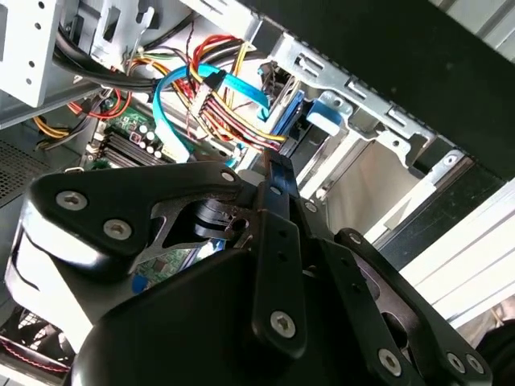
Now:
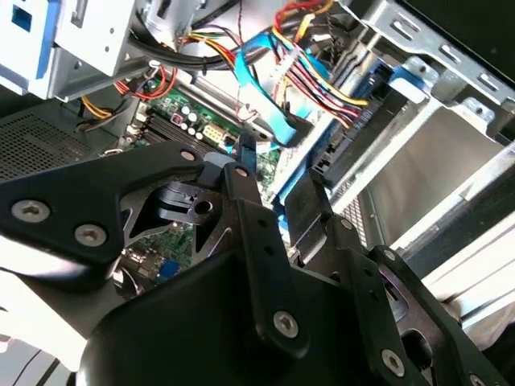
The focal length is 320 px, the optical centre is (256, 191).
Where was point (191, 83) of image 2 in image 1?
[149, 101]
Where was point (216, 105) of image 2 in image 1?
[174, 123]
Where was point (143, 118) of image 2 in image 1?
[101, 137]
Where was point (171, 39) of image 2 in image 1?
[120, 61]
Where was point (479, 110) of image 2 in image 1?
[396, 142]
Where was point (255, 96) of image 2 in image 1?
[166, 132]
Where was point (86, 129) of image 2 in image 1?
[46, 147]
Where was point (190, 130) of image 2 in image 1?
[148, 149]
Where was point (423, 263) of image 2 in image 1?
hidden
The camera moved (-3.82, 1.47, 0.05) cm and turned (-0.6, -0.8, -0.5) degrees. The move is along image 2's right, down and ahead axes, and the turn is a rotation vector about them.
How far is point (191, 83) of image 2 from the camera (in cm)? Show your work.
In image 1: (149, 101)
Lens distortion: small
Corrected for the turn = (149, 101) rotated by (0.6, 0.8, 0.5) degrees = (154, 97)
Disparity in x = 154 - 191 = -37 px
Pixels from centre = 154 - 256 = -102 px
Depth = (focal length * move right - pixels from centre * move ahead) / disparity = (320 * (-3.82) - (-102) * 0.05) / (-37) = (-1222.4 - (-5.1)) / (-37) = -1217.3 / (-37) = 32.9 cm
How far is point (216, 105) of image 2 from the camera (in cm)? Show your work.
In image 1: (174, 123)
Lens distortion: small
Corrected for the turn = (174, 123) rotated by (0.6, 0.8, 0.5) degrees = (179, 119)
Disparity in x = 179 - 216 = -37 px
Pixels from centre = 179 - 256 = -77 px
Depth = (focal length * move right - pixels from centre * move ahead) / disparity = (320 * (-3.82) - (-77) * 0.05) / (-37) = (-1222.4 - (-3.85)) / (-37) = -1218.55 / (-37) = 32.9 cm
